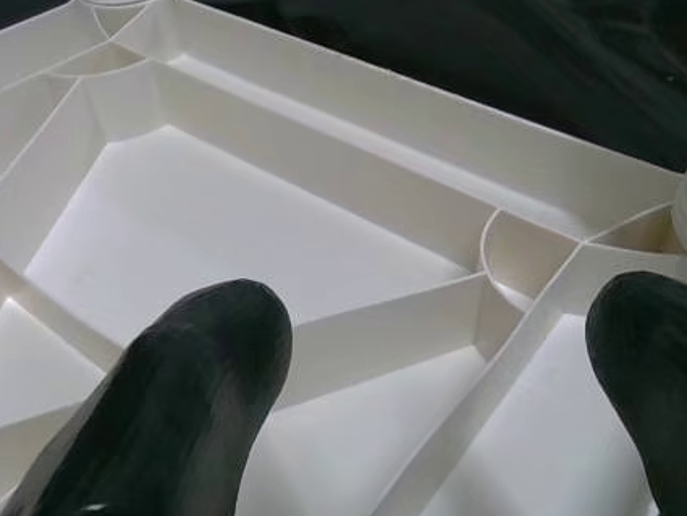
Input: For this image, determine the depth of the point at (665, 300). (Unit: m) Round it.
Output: about 0.08 m
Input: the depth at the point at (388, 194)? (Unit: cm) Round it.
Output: about 24 cm
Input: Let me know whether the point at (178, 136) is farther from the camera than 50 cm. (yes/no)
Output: no
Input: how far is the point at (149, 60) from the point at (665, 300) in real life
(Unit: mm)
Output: about 255 mm
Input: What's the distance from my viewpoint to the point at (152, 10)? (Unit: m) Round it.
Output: about 0.31 m
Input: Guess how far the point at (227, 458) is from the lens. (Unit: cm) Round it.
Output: about 8 cm
